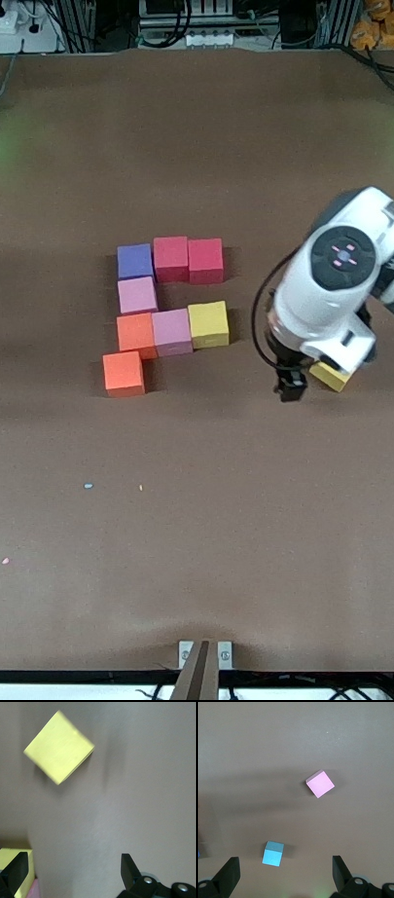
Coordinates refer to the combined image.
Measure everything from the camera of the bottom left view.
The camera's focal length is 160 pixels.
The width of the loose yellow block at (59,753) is 0.07 meters.
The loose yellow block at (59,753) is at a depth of 0.19 meters.
